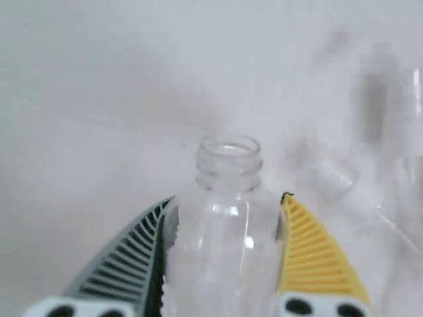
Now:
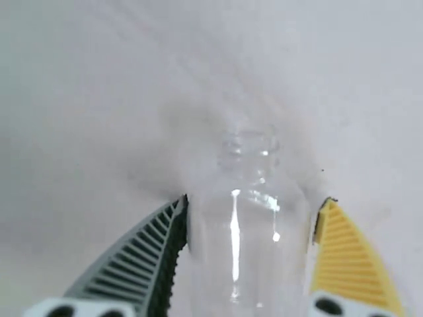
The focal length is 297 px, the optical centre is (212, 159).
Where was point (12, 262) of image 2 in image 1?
[28, 298]
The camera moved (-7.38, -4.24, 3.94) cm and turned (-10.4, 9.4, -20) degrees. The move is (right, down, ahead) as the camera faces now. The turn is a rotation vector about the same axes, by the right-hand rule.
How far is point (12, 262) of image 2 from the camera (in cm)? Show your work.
Same point in image 1: (28, 298)
Lens distortion: small
Without the rotation = (28, 298) rotated by (10.4, -9.4, 20) degrees = (-67, 168)
Disparity in y = 168 - 262 = -94 px
Pixels from centre = 168 - 159 = 9 px
Depth = (focal length * move down - pixels from centre * move ahead) / disparity = (297 * (-4.24) - 9 * 3.94) / (-94) = (-1259.28 - 35.46) / (-94) = -1294.74 / (-94) = 13.8 cm
